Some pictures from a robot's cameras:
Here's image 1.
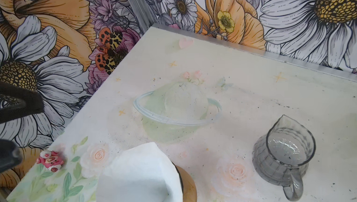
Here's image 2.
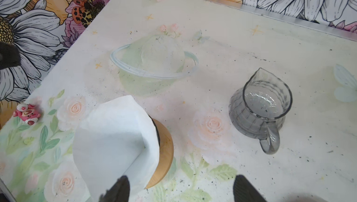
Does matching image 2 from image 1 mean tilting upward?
no
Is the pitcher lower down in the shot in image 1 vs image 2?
yes
